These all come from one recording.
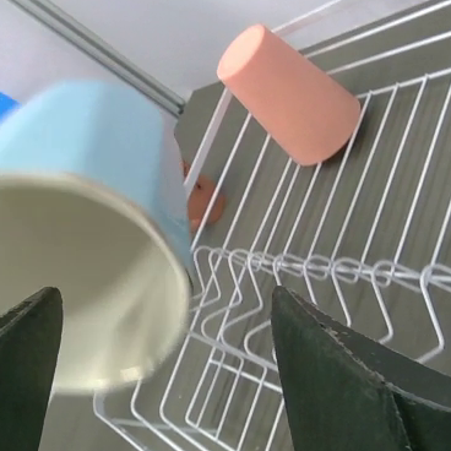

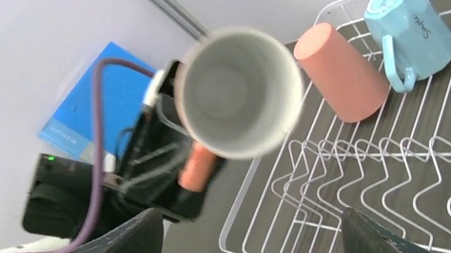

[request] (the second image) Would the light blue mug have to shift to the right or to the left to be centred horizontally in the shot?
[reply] left
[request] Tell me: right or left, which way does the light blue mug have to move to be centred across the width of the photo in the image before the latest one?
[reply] right
